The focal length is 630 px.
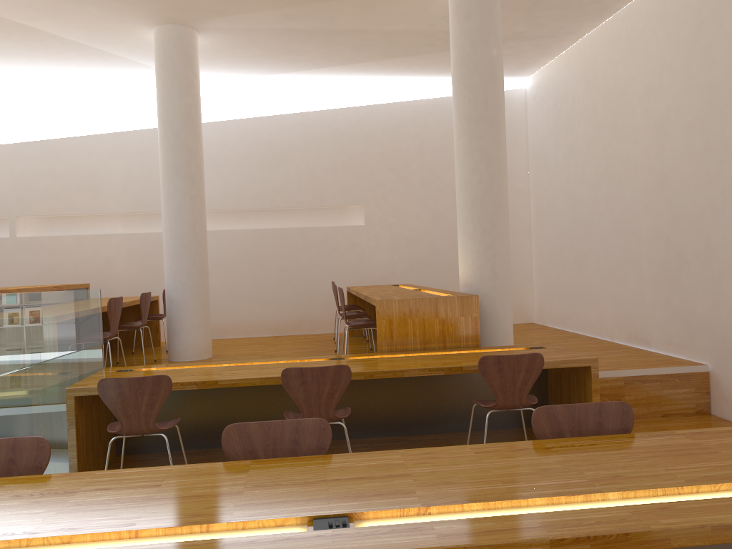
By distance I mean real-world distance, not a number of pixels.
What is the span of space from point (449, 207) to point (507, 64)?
6.20ft

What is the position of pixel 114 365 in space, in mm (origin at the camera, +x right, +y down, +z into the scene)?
(-2414, 873, 6074)

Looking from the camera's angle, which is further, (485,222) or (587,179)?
(587,179)

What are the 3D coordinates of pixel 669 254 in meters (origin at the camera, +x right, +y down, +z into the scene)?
(2.53, -0.16, 5.29)

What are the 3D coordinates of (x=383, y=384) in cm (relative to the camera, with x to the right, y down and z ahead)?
(13, 79, 454)

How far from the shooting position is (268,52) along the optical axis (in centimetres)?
694

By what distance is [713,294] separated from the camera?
4.75 meters

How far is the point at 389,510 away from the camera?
164 cm

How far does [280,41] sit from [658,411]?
5.00 m

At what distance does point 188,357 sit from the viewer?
6172 mm

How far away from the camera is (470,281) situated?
16.9 ft

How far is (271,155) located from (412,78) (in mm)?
2070

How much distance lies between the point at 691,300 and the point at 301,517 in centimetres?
439

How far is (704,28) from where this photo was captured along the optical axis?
4.72 m

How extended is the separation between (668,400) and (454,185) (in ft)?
14.1

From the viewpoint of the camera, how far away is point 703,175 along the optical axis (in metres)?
4.80

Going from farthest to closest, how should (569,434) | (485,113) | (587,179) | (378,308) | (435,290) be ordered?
(587,179) → (435,290) → (485,113) → (378,308) → (569,434)

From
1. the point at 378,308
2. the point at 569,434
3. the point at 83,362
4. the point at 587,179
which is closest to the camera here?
the point at 569,434

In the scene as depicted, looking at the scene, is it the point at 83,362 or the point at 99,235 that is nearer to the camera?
the point at 83,362

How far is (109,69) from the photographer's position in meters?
7.42

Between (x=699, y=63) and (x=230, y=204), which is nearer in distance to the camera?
(x=699, y=63)

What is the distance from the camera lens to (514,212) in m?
8.43

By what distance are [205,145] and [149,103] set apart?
36.0 inches
